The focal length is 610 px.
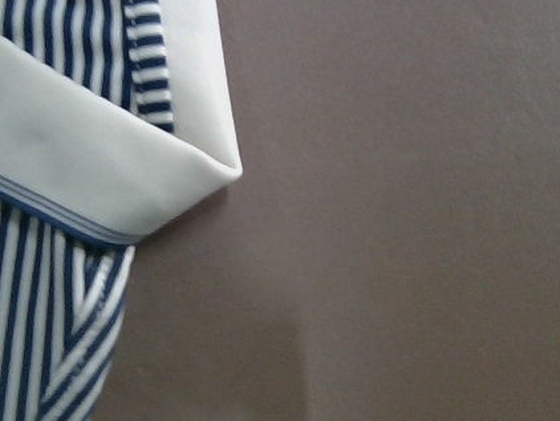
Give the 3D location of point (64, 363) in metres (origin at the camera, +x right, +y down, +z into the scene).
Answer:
(-0.062, 0.044, 0.173)

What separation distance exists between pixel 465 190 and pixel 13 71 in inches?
6.07

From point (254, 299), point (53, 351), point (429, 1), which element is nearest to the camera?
point (53, 351)

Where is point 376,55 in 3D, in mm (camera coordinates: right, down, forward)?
(33, -54, 214)

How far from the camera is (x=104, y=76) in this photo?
0.182 metres

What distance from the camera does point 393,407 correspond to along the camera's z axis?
0.686 ft

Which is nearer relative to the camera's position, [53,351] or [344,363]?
[53,351]

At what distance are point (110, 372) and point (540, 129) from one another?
6.78 inches

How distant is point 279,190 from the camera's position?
202mm

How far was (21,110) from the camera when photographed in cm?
17.4

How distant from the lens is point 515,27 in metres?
0.231

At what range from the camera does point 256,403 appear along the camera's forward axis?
19.6 cm

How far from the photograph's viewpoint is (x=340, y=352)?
8.06 inches

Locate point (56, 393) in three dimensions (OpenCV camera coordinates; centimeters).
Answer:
(-6.4, 5.3, 17.3)

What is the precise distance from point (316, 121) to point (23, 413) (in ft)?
0.419

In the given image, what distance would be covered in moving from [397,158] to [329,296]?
0.053m

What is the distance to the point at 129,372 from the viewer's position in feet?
0.610

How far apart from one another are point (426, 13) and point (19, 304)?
0.547 feet

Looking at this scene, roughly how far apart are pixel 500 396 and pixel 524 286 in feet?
0.128

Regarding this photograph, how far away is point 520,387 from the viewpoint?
0.223m

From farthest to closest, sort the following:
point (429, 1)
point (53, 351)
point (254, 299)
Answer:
1. point (429, 1)
2. point (254, 299)
3. point (53, 351)

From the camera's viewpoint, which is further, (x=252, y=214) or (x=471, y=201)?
(x=471, y=201)

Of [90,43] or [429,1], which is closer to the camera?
[90,43]
